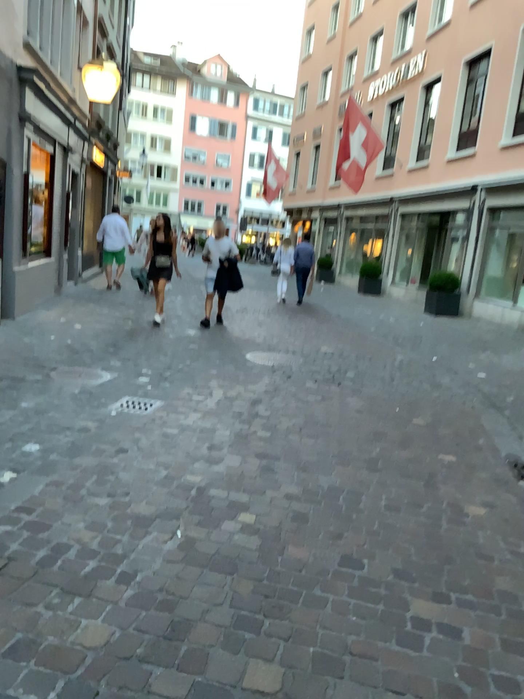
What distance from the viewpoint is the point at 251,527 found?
2.59 m

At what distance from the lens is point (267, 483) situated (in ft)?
10.1

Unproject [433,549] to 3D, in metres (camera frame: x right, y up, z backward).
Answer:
(0.76, -0.91, -2.57)

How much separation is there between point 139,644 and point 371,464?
201 cm

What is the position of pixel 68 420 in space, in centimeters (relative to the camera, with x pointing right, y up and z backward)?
(-124, -50, -373)

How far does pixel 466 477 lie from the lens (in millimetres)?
3459

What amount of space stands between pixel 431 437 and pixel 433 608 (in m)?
2.11

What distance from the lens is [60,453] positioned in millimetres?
3186

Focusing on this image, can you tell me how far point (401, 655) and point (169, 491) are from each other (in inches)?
53.9

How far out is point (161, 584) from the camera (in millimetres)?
2094

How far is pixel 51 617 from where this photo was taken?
1.86m

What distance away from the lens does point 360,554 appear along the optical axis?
2.44 metres

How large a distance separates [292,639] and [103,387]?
3.07m

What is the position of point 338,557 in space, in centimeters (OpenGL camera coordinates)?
(32, -89, -240)

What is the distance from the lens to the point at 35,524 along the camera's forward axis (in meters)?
2.42

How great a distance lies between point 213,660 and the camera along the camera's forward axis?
1.75m

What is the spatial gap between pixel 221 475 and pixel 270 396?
1714mm
